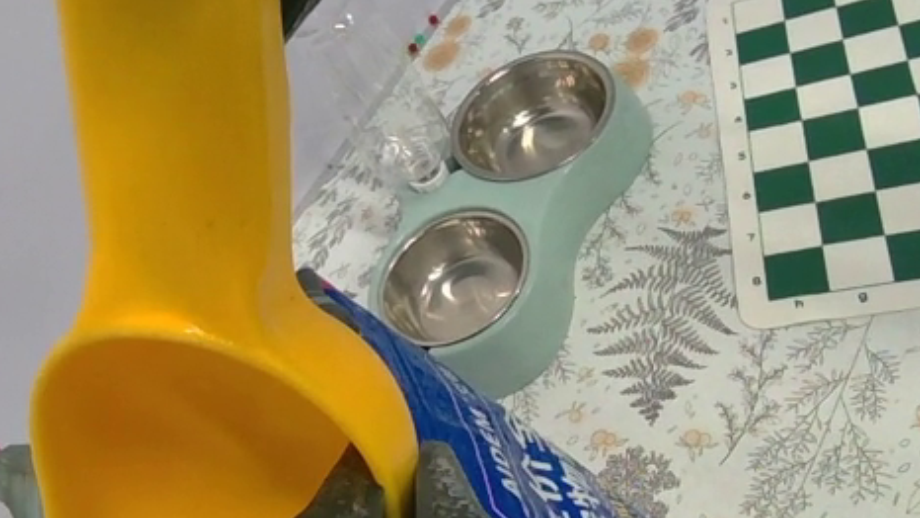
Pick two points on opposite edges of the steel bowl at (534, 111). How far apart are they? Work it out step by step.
True size: about 13.5 cm
Opposite edges: (454, 154), (613, 75)
Size in the image = sqrt((613 - 454)^2 + (154 - 75)^2) = 178 px
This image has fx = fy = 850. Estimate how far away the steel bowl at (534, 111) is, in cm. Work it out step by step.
Distance from the camera = focal length * true size / size in the image = 850 * 13.5 / 178 = 64.5 cm
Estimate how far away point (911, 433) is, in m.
0.483
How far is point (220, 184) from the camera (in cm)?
10.1
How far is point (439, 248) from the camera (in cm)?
66.0
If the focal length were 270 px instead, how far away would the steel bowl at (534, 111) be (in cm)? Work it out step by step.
Distance from the camera = focal length * true size / size in the image = 270 * 13.5 / 178 = 20.5 cm
